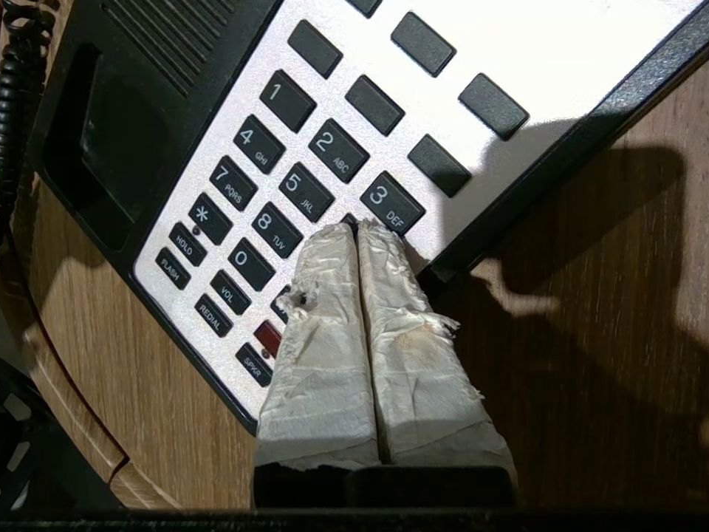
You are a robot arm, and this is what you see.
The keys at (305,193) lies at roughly 140 mm from the camera.
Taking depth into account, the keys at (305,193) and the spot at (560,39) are 73 mm apart.
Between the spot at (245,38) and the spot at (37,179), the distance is 164 mm.
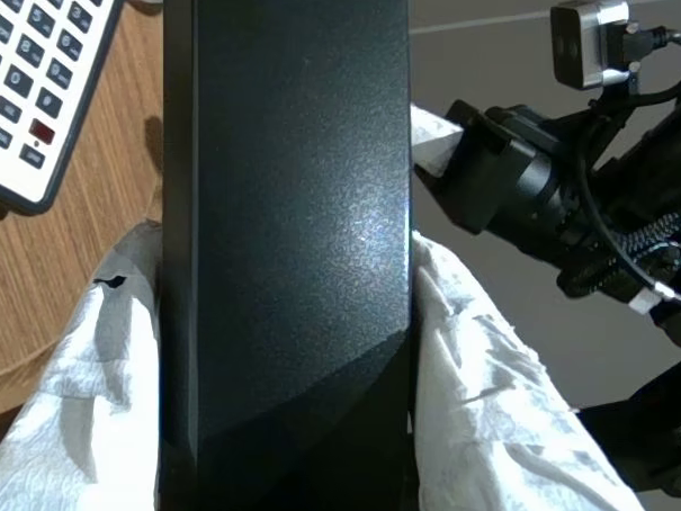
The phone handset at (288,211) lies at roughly 90 mm from the camera.
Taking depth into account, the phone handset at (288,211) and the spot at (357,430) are 29 mm apart.
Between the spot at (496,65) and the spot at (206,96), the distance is 983 mm.
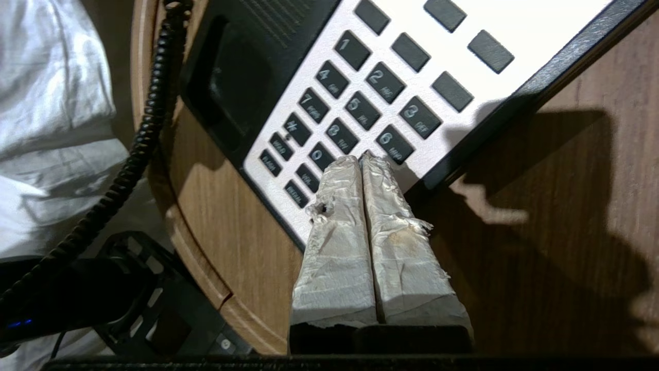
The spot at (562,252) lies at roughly 157 mm from the camera.
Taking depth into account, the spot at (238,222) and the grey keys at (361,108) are 136 mm apart.
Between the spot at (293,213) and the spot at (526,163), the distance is 120 mm.
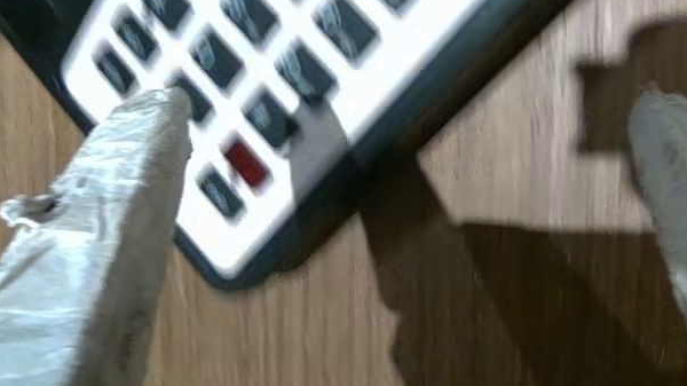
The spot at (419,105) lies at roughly 167 mm from the camera.
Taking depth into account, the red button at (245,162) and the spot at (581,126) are 88 mm apart.
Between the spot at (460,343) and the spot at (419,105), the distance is 81 mm.
